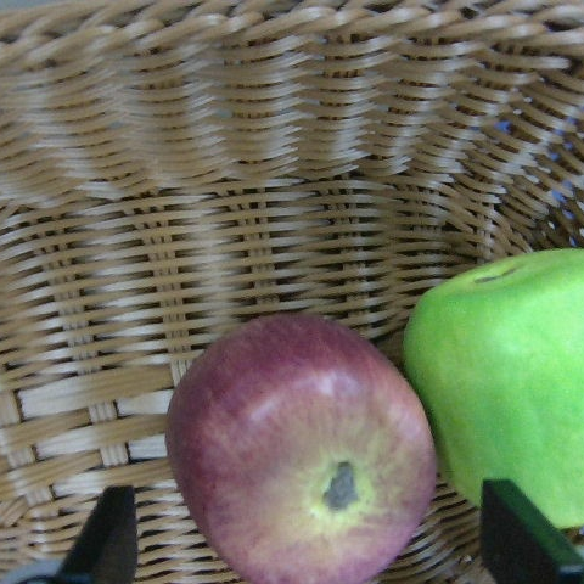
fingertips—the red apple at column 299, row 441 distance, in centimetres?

About 2.8 cm

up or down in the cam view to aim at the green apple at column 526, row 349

Up

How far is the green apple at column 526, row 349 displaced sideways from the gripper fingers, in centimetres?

6.0 cm right

